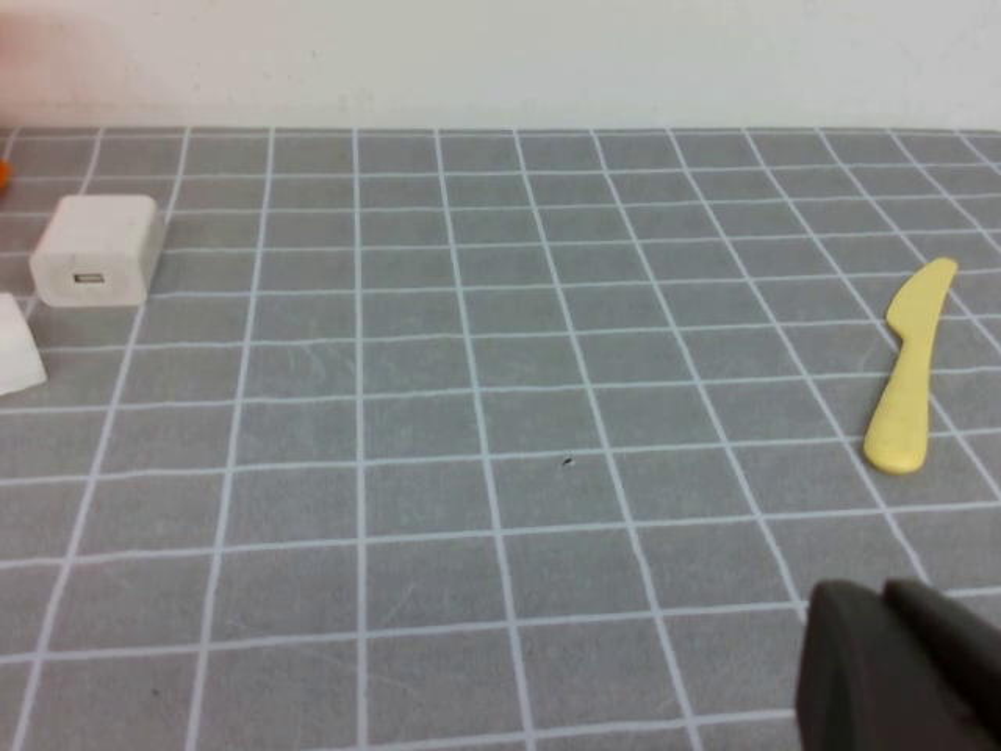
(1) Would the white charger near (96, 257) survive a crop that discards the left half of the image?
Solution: no
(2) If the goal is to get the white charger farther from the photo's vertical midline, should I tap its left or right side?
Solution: right
